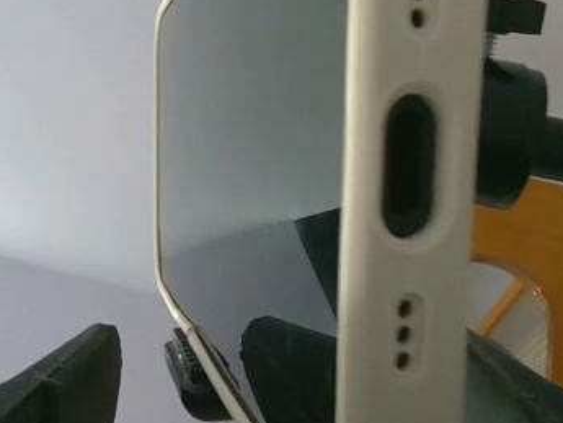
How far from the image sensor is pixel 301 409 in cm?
7.0

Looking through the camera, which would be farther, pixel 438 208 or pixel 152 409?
pixel 152 409

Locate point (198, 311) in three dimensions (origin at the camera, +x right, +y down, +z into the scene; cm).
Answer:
(-1.5, 1.8, 12.8)

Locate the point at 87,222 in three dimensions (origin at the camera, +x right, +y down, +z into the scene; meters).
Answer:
(-0.242, 0.015, 0.884)

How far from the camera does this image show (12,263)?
3.446 ft

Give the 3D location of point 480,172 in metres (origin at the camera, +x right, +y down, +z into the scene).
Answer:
(0.038, -0.007, 0.137)

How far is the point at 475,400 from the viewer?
0.374 ft

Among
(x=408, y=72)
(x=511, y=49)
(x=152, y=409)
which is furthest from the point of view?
(x=152, y=409)

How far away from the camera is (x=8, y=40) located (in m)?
0.596

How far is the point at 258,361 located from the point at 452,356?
33 mm

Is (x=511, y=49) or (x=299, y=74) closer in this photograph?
(x=299, y=74)

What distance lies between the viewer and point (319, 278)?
64mm

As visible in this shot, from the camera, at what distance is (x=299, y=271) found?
0.070 metres

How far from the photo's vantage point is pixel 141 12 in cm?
54.4

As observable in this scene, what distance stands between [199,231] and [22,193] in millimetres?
776

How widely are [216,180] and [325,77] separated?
51mm

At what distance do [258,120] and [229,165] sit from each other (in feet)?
0.056

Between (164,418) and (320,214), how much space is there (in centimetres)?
93.7

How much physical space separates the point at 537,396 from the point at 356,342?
5.2 cm

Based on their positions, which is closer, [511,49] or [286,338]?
[286,338]

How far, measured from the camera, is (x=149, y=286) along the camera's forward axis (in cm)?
102.9

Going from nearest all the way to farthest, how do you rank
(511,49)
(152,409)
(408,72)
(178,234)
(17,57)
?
(408,72) → (178,234) → (511,49) → (17,57) → (152,409)

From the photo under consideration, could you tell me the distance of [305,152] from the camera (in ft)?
0.223
